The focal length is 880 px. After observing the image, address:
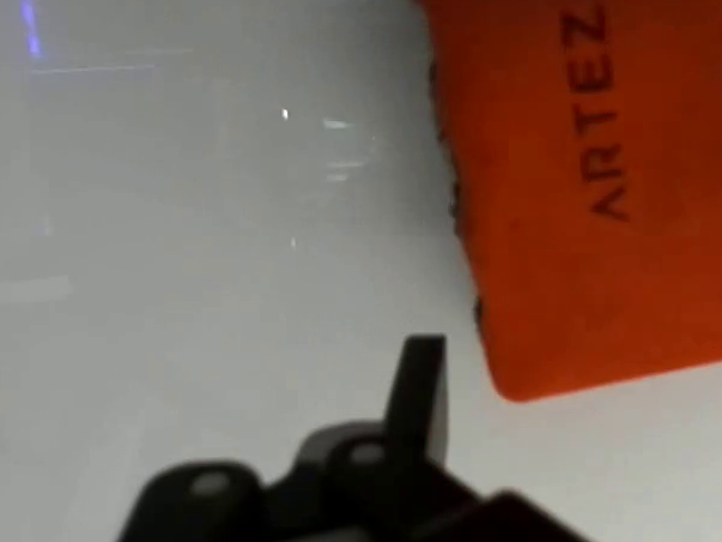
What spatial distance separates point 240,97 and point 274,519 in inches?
4.23

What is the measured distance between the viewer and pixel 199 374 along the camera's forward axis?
0.223m

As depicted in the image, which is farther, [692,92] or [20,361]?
[20,361]

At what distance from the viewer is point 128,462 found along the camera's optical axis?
0.230m

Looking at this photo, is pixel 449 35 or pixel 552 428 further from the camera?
pixel 552 428

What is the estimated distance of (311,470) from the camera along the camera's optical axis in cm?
12.0

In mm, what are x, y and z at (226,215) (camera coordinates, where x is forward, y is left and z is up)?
(208, 30, 13)

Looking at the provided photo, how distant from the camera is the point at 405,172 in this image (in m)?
0.203

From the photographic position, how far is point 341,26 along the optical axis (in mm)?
187

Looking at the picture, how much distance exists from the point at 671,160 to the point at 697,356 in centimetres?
3.9

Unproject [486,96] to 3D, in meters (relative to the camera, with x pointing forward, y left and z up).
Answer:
(0.150, -0.022, 0.030)

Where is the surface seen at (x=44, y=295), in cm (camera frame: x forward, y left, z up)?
(21.6, 7.1, -0.6)

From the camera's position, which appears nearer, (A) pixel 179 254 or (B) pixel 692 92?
(B) pixel 692 92

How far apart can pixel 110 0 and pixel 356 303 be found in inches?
3.28

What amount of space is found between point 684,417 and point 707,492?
0.075ft

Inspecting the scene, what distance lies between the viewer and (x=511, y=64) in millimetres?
149

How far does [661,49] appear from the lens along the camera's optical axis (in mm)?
147

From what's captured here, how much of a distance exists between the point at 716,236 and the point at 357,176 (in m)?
0.084

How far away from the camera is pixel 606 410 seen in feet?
0.712

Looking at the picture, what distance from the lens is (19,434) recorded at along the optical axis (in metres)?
0.230

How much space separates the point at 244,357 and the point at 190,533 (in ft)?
0.387
